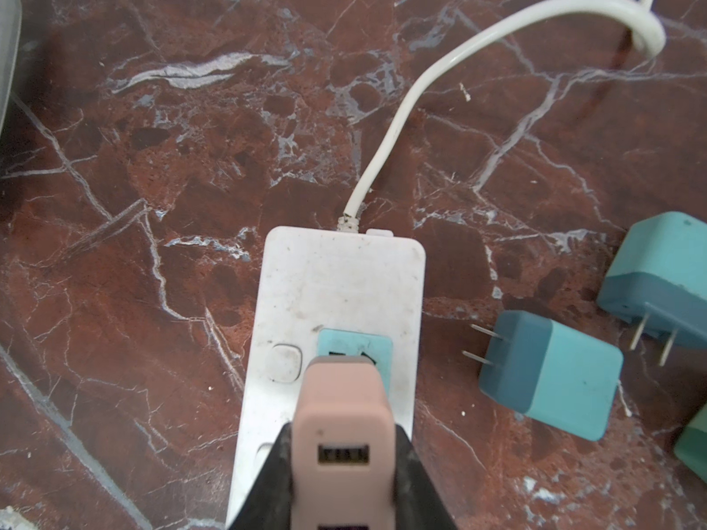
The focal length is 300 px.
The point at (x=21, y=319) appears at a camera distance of 18 cm.
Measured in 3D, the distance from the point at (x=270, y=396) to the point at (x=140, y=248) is 13 cm.
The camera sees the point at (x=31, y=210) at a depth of 19 cm.
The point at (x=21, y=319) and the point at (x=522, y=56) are 35 cm apart.
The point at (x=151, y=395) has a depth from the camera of 17 cm.
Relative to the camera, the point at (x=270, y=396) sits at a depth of 13 cm.
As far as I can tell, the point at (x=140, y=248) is 18 cm from the camera.
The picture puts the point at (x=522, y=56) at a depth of 18 cm.
